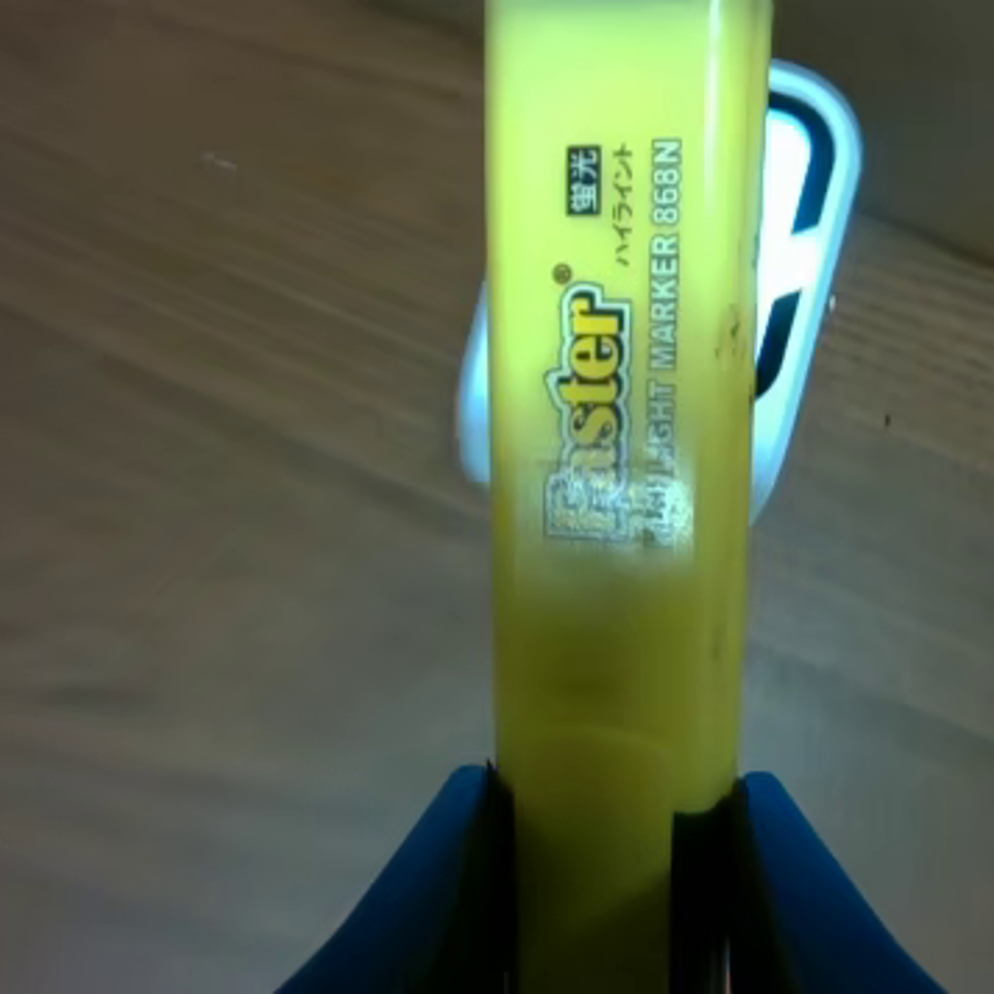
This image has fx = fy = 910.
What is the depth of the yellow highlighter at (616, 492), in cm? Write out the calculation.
Real size ≈ 2.3 cm
Edge pixels: (494, 492), (747, 492)
Size in pixels = 747 - 494 = 253 px
Depth = focal length × real size / size in pixels = 910 × 2.3 / 253 = 8.3 cm
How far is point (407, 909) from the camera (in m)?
0.064
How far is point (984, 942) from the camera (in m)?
0.268
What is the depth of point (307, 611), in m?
0.281
